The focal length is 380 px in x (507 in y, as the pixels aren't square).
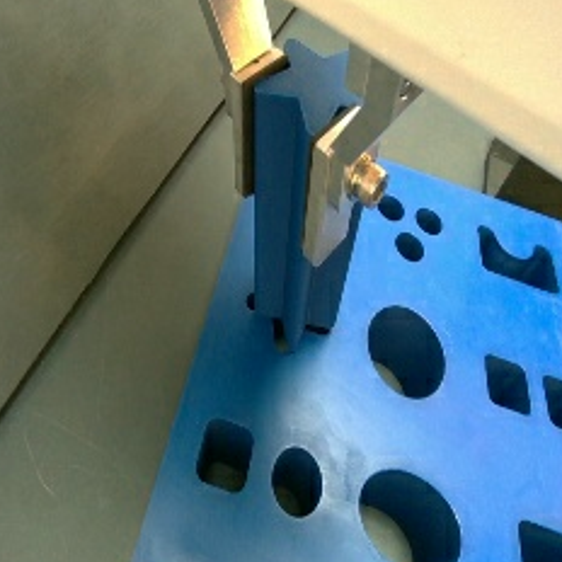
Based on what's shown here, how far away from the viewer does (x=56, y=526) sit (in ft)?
0.620

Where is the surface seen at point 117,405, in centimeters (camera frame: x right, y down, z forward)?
(-9.8, 5.6, 22.2)

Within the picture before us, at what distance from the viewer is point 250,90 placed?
13.1 centimetres

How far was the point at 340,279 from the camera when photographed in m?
0.177

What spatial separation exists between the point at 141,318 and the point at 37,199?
85 mm

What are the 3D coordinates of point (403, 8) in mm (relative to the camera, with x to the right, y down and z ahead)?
(22, -37, 70)

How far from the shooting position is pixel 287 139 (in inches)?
5.32

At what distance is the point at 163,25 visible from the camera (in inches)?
12.34

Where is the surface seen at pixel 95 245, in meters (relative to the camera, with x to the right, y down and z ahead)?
(-0.129, -0.018, 0.257)

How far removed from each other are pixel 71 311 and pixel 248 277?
12.6 centimetres

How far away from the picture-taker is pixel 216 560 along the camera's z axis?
0.492 ft

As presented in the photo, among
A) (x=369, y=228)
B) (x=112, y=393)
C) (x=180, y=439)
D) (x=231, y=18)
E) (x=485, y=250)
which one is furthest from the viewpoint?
(x=485, y=250)

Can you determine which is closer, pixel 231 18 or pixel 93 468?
pixel 231 18

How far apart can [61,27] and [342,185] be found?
0.238 m

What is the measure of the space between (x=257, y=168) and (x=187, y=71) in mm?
228

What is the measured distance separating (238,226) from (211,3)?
4.97 inches

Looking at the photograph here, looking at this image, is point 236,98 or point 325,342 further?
point 325,342

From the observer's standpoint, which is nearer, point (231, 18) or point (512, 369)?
point (231, 18)

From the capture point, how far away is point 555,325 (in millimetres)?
232

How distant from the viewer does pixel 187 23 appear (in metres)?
0.334

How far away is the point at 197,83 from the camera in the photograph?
340 mm

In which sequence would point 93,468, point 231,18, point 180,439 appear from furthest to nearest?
1. point 93,468
2. point 180,439
3. point 231,18

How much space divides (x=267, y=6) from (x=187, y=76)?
14.9 centimetres
